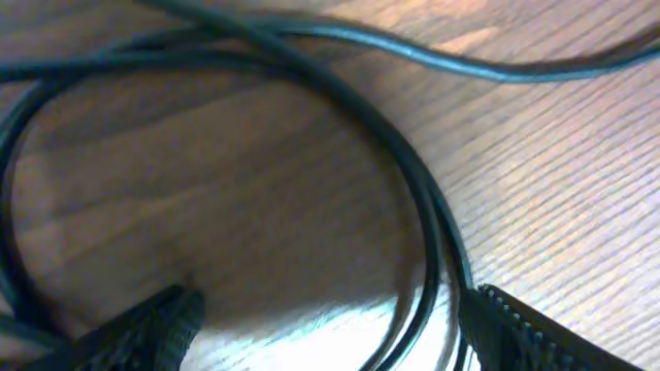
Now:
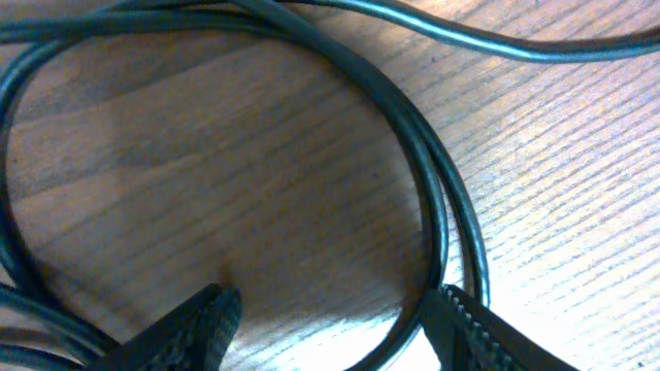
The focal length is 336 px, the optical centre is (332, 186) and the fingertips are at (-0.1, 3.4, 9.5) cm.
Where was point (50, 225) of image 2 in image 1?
[53, 255]
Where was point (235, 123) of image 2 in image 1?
[242, 157]
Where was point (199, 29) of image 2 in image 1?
[208, 68]
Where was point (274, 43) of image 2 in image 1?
[281, 83]
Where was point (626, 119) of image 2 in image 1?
[621, 133]
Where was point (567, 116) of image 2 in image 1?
[558, 139]
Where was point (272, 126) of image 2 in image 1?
[277, 160]
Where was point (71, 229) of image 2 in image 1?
[75, 259]
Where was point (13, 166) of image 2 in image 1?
[19, 198]
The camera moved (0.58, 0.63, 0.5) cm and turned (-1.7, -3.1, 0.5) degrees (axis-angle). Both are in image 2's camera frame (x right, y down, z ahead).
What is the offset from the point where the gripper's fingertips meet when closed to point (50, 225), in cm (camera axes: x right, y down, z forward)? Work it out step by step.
Match in image 1: (53, 255)
Lens distortion: small
Without the rotation = (53, 255) rotated by (1.7, 3.1, -0.5) degrees = (84, 244)
Disparity in x = 84 − 50 = 34 px
Pixels from centre = 84 − 332 = -248 px
Depth = (focal length × move right − pixels from centre × move ahead) ÷ disparity = (336 × 0.58 − (-248) × 0.5) ÷ 34 = (194.88 − (-124)) ÷ 34 = 318.88 ÷ 34 = 9.4 cm
Right of the camera = (x − centre x) × depth ÷ focal length = (50 − 332) × 9.4 ÷ 336 = -7.9 cm
Down from the camera = (y − centre y) × depth ÷ focal length = (225 − 186) × 9.4 ÷ 336 = 1.1 cm
Offset = (right, down, depth) − fingertips = (-7.9, 1.1, 9.4) − (-0.1, 3.4, 9.5) = (-7.8, -2.3, -0.1) cm
Between the fingers? no
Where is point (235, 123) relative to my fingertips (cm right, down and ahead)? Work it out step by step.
Match in image 1: (242, 157)
Lens distortion: small
Without the rotation = (242, 157) rotated by (1.7, 3.1, -0.5) degrees = (261, 148)
Disparity in x = 261 − 235 = 26 px
Pixels from centre = 261 − 332 = -71 px
Depth = (focal length × move right − pixels from centre × move ahead) ÷ disparity = (336 × 0.58 − (-71) × 0.5) ÷ 26 = (194.88 − (-35.5)) ÷ 26 = 230.38 ÷ 26 = 8.9 cm
Right of the camera = (x − centre x) × depth ÷ focal length = (235 − 332) × 8.9 ÷ 336 = -2.6 cm
Down from the camera = (y − centre y) × depth ÷ focal length = (123 − 186) × 8.9 ÷ 336 = -1.7 cm
Offset = (right, down, depth) − fingertips = (-2.6, -1.7, 8.9) − (-0.1, 3.4, 9.5) = (-2.5, -5.1, -0.6) cm
Between the fingers? no
